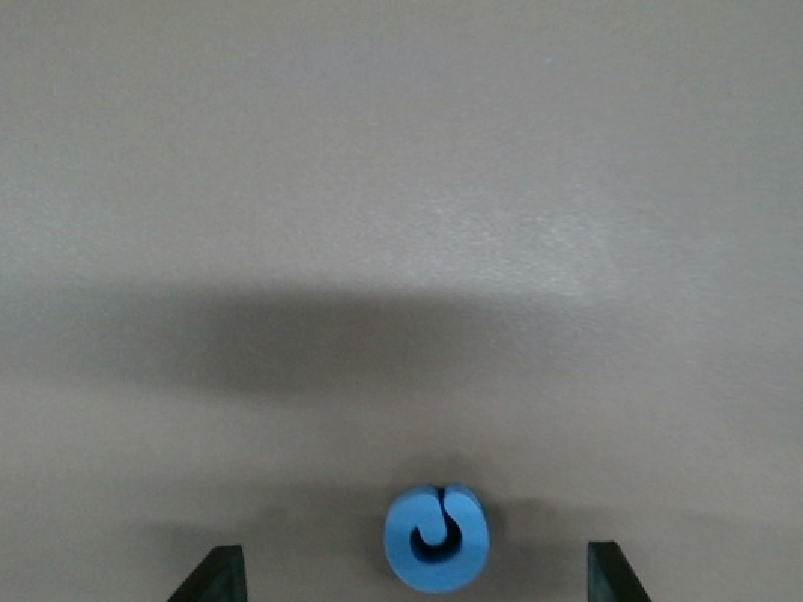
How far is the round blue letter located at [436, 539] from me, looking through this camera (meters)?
0.175

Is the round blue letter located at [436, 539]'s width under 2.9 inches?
Yes

